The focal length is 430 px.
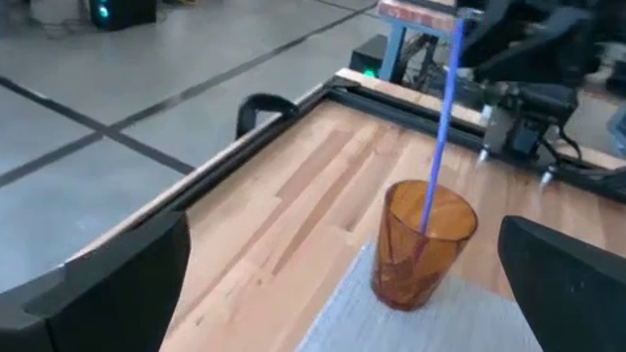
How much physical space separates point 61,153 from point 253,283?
194.9 centimetres

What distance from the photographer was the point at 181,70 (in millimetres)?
2990

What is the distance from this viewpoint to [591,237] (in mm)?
617

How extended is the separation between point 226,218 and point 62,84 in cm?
253.9

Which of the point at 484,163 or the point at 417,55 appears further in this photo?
the point at 417,55

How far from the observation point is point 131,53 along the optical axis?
3102 millimetres

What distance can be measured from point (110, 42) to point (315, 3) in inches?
104.83

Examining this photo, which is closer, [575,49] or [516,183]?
[575,49]

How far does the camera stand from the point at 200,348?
1.281 feet

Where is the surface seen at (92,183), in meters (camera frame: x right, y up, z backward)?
(-0.981, -0.031, -1.884)

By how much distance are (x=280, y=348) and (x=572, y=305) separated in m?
0.36

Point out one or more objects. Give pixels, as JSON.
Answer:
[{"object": "purple utensil", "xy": [442, 121]}]

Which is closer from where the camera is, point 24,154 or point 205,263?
point 205,263

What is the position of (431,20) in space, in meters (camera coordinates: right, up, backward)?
(0.489, 0.646, -1.740)

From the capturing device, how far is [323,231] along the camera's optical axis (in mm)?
541

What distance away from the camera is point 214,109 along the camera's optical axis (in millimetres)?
2603

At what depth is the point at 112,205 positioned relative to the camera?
5.874 ft

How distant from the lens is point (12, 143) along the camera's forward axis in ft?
6.62
